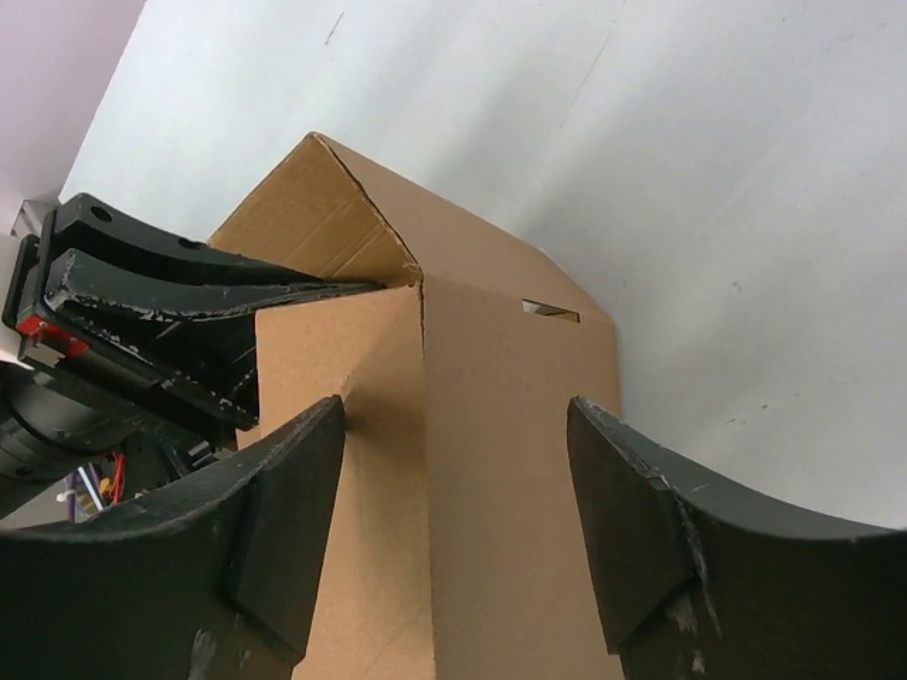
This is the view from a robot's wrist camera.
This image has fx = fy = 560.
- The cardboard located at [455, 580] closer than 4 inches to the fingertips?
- Yes.
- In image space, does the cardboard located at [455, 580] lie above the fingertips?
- No.
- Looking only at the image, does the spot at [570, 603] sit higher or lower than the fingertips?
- Lower.
